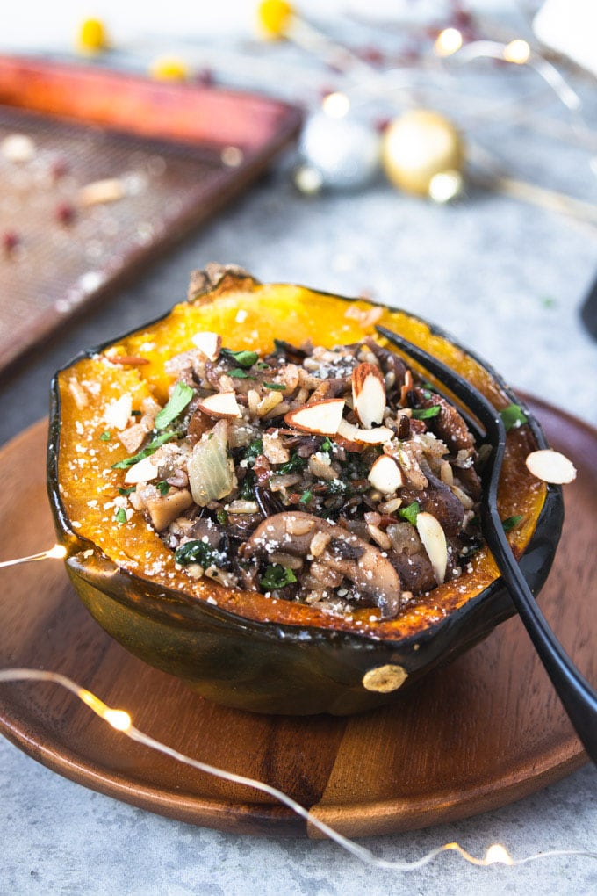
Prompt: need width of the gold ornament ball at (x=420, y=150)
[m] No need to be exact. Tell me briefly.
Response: About 0.04 metres.

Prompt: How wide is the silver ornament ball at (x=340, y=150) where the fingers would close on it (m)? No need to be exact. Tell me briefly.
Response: Probably around 0.04 metres.

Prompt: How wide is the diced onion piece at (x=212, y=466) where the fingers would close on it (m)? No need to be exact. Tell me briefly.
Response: That'd be about 0.01 metres.

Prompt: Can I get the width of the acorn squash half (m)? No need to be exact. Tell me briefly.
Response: That'd be about 0.12 metres.

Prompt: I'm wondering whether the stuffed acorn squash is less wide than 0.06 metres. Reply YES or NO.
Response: NO

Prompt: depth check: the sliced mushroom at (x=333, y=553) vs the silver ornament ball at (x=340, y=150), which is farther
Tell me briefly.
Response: The silver ornament ball, by depth.

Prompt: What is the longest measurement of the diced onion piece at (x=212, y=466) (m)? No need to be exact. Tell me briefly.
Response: I'd put the diced onion piece at (x=212, y=466) at 0.02 metres.

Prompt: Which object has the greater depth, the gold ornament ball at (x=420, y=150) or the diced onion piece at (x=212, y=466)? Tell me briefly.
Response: Farther: the gold ornament ball

